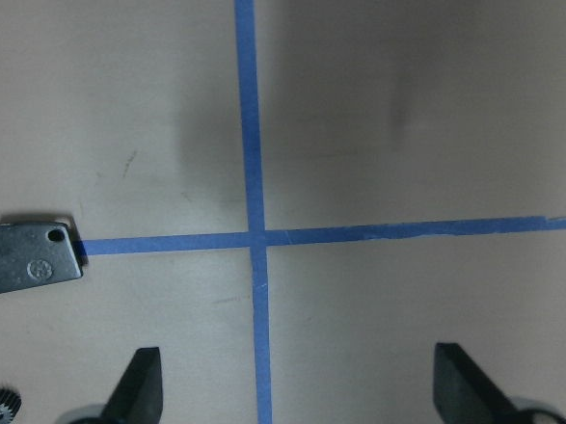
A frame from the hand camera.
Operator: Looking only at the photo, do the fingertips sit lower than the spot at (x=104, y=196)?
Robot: Yes.
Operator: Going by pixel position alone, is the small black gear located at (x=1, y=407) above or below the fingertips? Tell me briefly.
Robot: In the image, the small black gear located at (x=1, y=407) is below the fingertips.
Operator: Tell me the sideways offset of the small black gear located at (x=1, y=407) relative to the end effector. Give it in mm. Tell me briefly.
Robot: Should be 182 millimeters left.
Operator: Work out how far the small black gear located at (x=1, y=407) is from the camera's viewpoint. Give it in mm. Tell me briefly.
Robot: It's roughly 291 millimeters from the lens.
